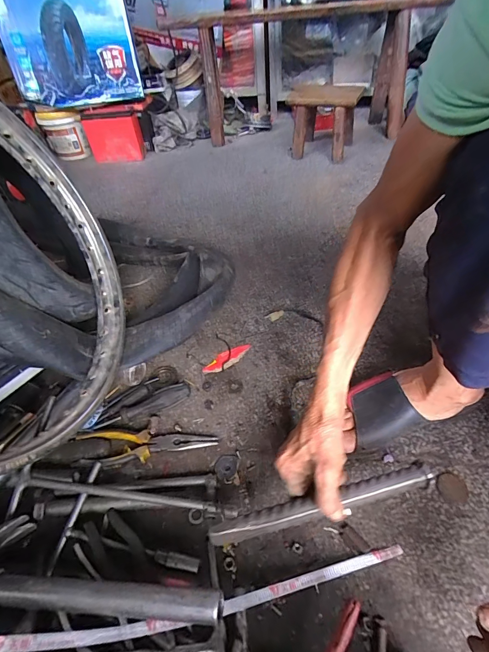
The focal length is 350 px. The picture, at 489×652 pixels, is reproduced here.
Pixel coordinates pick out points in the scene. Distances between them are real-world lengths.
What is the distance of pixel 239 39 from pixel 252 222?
1283 millimetres

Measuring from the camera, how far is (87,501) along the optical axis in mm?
435

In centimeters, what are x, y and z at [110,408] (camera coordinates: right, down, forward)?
(-20.7, 12.7, 54.6)

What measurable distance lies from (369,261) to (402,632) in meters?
0.37

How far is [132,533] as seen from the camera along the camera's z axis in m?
0.41

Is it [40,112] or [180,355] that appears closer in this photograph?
[180,355]

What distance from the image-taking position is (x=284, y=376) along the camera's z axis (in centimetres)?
57.9

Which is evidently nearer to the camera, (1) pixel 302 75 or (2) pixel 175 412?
(2) pixel 175 412

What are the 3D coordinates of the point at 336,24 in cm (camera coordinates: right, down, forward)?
(48.9, -160.3, 177.0)

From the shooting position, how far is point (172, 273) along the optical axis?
0.79m

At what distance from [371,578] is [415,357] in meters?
0.35

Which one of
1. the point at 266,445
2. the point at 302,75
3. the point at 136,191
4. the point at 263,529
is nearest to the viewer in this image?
the point at 263,529

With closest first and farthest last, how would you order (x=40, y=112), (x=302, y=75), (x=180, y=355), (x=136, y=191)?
(x=180, y=355)
(x=136, y=191)
(x=40, y=112)
(x=302, y=75)

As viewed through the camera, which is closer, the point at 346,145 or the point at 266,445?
the point at 266,445

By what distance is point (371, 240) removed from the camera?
1.146 ft

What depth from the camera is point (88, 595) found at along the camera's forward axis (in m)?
0.33

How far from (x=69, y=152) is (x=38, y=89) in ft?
0.79

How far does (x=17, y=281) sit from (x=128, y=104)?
1.13m

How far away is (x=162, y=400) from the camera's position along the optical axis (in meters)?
0.53

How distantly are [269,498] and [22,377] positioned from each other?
16.16 inches

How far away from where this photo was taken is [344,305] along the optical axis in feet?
1.22

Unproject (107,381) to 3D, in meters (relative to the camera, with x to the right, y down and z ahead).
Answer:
(-0.194, 0.078, 0.500)

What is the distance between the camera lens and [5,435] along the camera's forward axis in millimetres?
507
